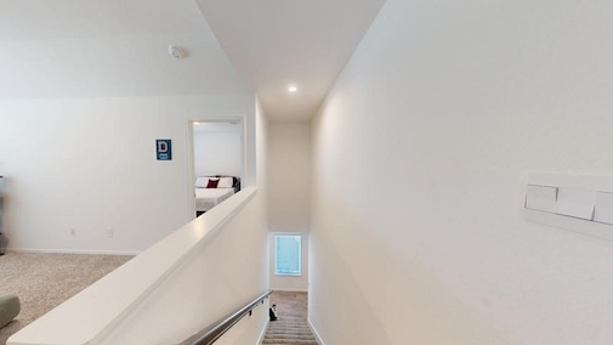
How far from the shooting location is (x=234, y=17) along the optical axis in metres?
1.39

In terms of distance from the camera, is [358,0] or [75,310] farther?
[358,0]

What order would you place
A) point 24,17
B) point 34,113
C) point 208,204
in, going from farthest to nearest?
point 208,204
point 34,113
point 24,17

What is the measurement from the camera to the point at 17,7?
74.5 inches

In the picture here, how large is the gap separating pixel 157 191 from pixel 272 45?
111 inches

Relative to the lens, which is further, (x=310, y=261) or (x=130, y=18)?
(x=310, y=261)

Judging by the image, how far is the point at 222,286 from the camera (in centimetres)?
145

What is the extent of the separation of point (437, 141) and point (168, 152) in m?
3.48

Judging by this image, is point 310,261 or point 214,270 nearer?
point 214,270

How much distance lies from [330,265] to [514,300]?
236 centimetres

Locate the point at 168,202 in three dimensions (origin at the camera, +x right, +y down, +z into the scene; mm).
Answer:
(-2089, 437, 3361)

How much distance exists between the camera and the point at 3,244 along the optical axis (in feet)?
10.4

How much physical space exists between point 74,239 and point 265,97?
11.8 feet

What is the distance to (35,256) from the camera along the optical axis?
306 centimetres

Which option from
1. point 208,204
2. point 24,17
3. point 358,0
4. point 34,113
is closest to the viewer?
point 358,0

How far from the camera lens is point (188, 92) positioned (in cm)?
321

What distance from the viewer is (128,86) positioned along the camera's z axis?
9.96 ft

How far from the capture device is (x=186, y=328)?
93cm

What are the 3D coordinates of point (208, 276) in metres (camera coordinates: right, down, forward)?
(-0.51, 0.52, 1.18)

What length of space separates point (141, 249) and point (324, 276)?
8.87 ft

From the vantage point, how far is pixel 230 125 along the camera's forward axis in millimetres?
6071

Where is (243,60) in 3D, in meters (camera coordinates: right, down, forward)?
(-0.56, -0.96, 2.01)

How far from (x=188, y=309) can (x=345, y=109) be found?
183 cm
